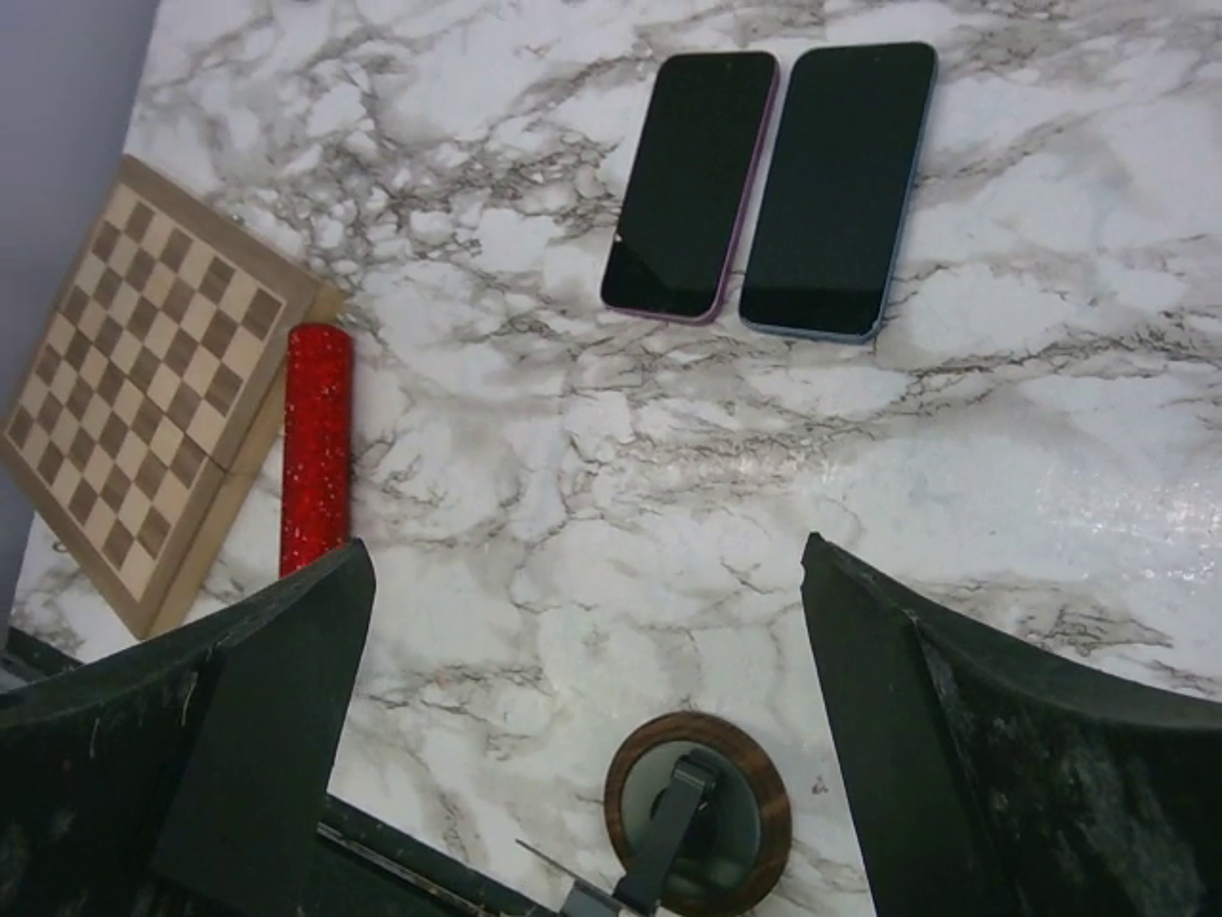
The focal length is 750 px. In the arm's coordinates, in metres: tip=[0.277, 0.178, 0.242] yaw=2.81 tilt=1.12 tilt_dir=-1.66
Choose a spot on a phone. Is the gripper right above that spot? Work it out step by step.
Phone: pixel (680, 218)
Where the gripper would land: (820, 587)
Error right in the picture ≈ -0.058 m
Error up in the picture ≈ 0.195 m
Picture right, in the arm's axes = (cos(yaw), sin(yaw)) = (cos(2.81), sin(2.81)) = (-0.946, 0.326)
Picture up, in the arm's axes = (-sin(yaw), cos(yaw)) = (-0.326, -0.946)
Move = error right × picture right + error up × picture up = -0.058 × (-0.946, 0.326) + 0.195 × (-0.326, -0.946) = (-0.009, -0.203) m
Target = tip + move = (0.277, 0.178) + (-0.009, -0.203) = (0.268, -0.025) m
Length of the move = √((-0.009)² + (-0.203)²) = 0.203 m
Lined up (within 0.02 m)? 0.203 ≥ 0.02, so no
